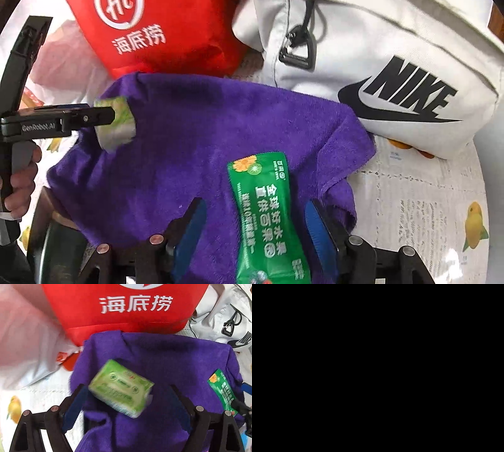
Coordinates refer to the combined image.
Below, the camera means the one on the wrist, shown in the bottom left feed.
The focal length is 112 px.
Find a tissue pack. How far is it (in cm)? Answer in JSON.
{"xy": [121, 389], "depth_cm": 13.8}
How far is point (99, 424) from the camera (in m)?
0.119
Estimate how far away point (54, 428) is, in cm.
4.8
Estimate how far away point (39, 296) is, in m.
0.104
